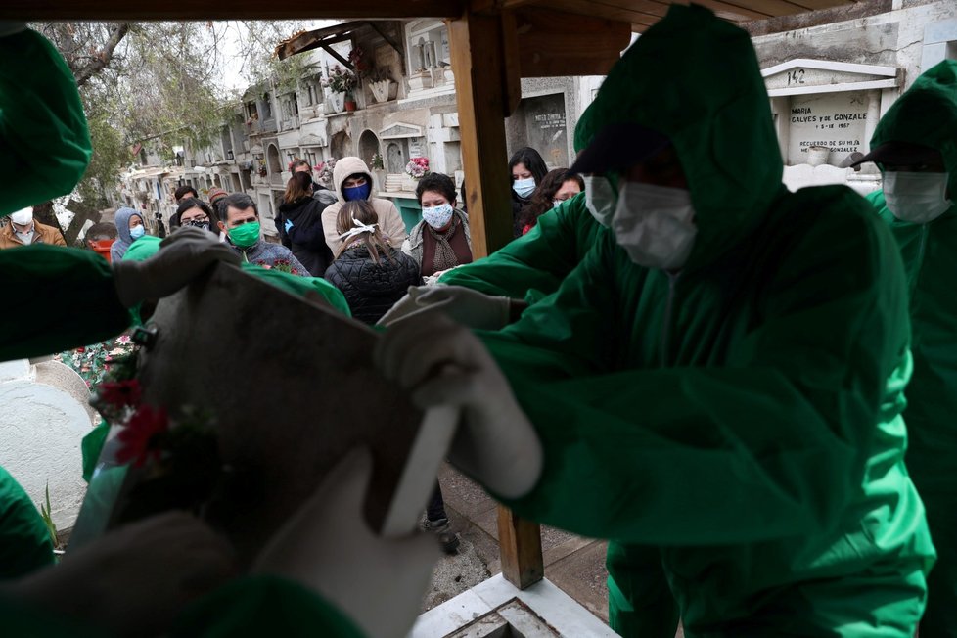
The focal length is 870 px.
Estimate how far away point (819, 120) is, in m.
4.660
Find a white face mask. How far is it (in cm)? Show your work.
Position in the image: (655, 225)
Edge pixels: (625, 182), (683, 265)
Size in the image = sqrt((683 - 625)^2 + (265 - 182)^2) = 101 px
True size: about 15.7 cm
Distance = focal length * true size / size in the image = 870 * 15.7 / 101 = 135.2 cm
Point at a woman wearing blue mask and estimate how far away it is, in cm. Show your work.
Position in the image: (438, 228)
Edge pixels: (436, 173), (439, 274)
Size in the image = sqrt((439 - 436)^2 + (274 - 173)^2) = 101 px
True size: about 40.3 cm
Distance = focal length * true size / size in the image = 870 * 40.3 / 101 = 347.1 cm
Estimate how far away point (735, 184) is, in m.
1.290
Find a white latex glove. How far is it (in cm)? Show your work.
Position in the image: (469, 388)
Edge pixels: (404, 320), (533, 486)
Size in the image = sqrt((533 - 404)^2 + (486 - 320)^2) = 210 px
True size: about 25.8 cm
Distance = focal length * true size / size in the image = 870 * 25.8 / 210 = 106.9 cm
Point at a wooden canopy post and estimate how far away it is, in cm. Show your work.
Position in the image: (491, 200)
Edge pixels: (479, 16), (519, 587)
Size in the image = sqrt((519 - 479)^2 + (587 - 16)^2) = 572 px
True size: about 132.0 cm
Distance = focal length * true size / size in the image = 870 * 132.0 / 572 = 200.8 cm
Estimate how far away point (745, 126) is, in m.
1.280
